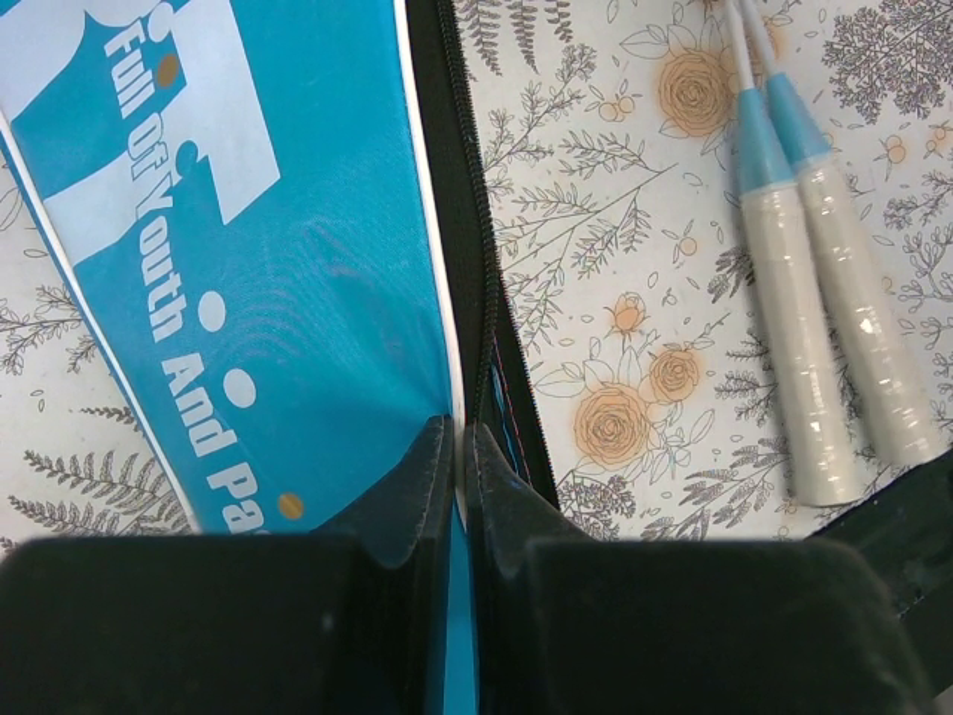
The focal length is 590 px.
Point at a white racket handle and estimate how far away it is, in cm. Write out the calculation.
Position in the image: (789, 297)
Opposite edges: (764, 191), (831, 504)
Size in pixels = √((831 − 764)² + (504 − 191)²) = 320 px
Physical size ≈ 15.6 cm
Depth = focal length × physical size / size in pixels = 590 × 15.6 / 320 = 28.8 cm
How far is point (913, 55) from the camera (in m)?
0.31
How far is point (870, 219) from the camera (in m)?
0.31
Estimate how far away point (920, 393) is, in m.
0.30
